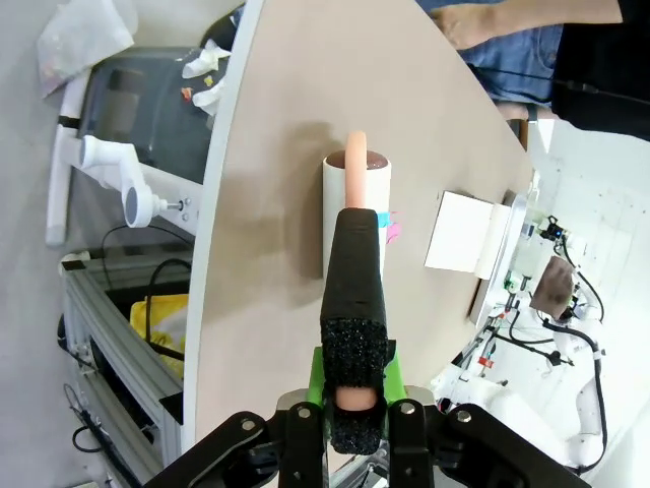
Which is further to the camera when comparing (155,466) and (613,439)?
(613,439)

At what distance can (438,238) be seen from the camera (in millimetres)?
466

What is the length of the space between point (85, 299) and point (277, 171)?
67.6cm

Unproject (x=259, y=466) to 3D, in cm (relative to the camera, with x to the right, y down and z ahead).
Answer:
(-1.9, 6.2, 9.2)

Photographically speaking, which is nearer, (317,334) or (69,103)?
(317,334)

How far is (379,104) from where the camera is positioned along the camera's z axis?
282mm

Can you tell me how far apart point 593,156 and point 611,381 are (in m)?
2.364

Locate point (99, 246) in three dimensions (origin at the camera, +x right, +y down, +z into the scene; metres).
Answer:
(-0.634, -0.008, 0.897)

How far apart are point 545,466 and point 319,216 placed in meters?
0.222

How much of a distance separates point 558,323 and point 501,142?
0.718 m

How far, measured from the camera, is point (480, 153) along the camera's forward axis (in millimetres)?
544

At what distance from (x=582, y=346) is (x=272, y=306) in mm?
1218

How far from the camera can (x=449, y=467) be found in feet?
0.300

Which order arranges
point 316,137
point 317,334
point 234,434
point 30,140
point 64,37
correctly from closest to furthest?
point 234,434
point 316,137
point 317,334
point 64,37
point 30,140

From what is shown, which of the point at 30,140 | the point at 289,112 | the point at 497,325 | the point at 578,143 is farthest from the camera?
the point at 578,143

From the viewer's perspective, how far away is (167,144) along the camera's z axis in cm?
64.9

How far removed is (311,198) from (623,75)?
1.971ft

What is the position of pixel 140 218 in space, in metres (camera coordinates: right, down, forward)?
(-0.171, -0.029, 0.311)

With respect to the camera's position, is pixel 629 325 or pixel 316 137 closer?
pixel 316 137

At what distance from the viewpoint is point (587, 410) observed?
89.9 centimetres

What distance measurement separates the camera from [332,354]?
0.106 metres

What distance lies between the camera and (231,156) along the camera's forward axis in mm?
190

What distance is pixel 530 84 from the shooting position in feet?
1.951
